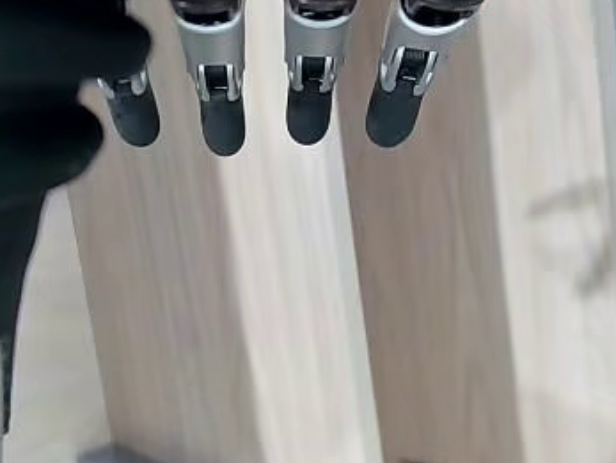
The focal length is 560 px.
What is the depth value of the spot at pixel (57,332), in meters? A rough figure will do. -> 0.51 meters.
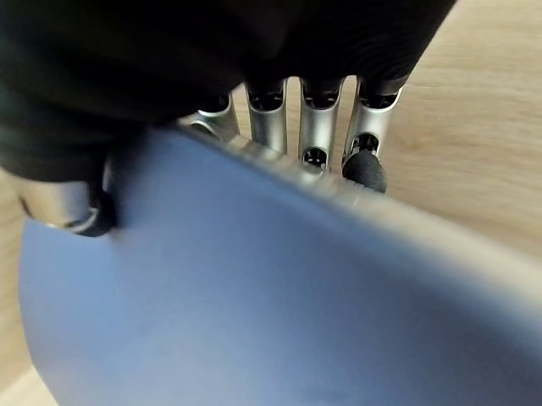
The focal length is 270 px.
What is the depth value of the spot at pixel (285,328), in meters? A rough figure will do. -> 0.07 meters.
